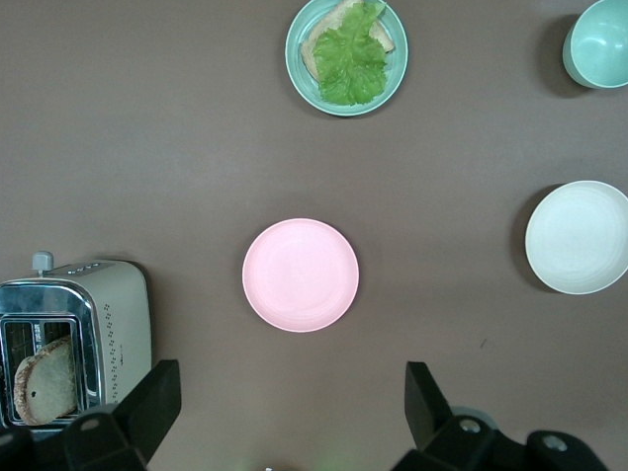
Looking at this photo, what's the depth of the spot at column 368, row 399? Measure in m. Roughly 0.710 m
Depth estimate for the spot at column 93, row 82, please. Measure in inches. Roughly 25.5 in
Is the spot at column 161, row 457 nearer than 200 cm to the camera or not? Yes
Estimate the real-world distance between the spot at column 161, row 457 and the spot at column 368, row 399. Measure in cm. Roughly 40.9 cm
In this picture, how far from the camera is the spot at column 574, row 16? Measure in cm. Roughly 64.0 cm
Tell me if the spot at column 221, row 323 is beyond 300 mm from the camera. Yes
